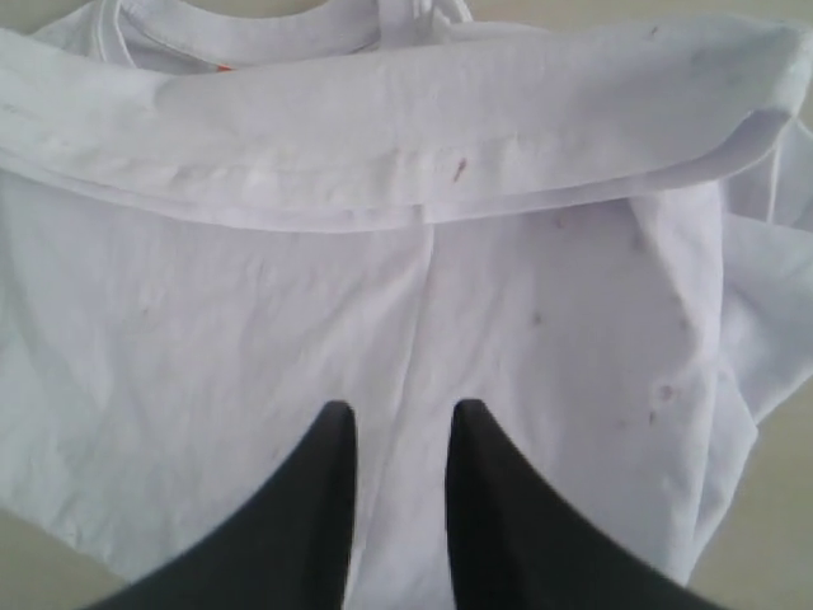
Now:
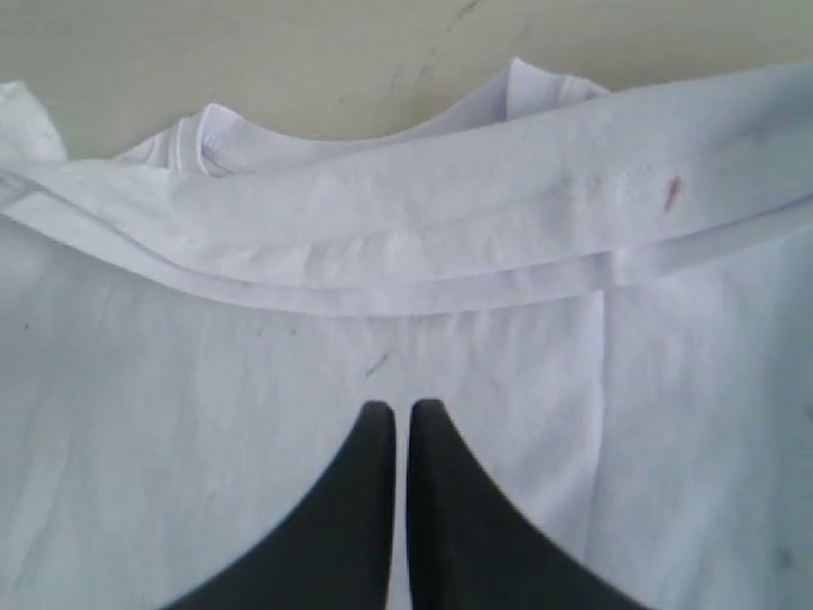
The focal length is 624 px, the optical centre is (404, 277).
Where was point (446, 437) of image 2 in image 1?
on the gripper
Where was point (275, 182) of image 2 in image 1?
[193, 52]
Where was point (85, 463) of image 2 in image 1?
[30, 290]
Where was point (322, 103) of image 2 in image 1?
out of view
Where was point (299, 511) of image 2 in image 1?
on the gripper
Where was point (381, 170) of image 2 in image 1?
[283, 46]
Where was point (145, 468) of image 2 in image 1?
[84, 291]
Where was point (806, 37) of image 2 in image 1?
out of view
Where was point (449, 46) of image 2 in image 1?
out of view
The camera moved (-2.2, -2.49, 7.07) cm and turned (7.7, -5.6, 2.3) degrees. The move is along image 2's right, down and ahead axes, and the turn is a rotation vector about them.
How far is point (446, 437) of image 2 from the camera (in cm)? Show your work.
In image 1: it moves with the camera, so can't triangulate
Depth by eye ≈ 9.9 cm
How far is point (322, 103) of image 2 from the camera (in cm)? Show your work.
In image 1: out of view, so can't triangulate
Depth by eye ≈ 27.2 cm
